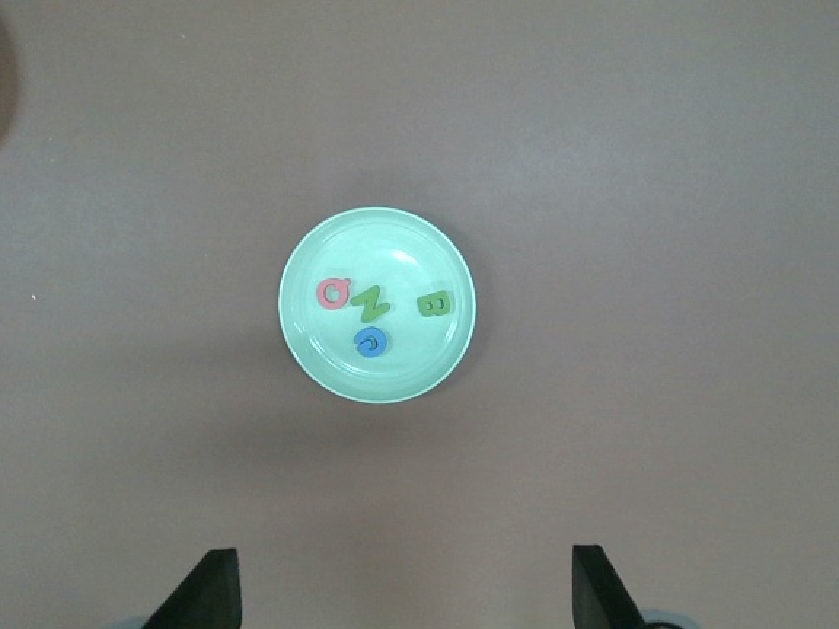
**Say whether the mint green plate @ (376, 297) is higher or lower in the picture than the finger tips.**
higher

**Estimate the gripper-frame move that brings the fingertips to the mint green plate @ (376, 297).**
left 5.4 cm, up 6.6 cm, forward 43.1 cm

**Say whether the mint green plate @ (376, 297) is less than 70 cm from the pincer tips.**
yep

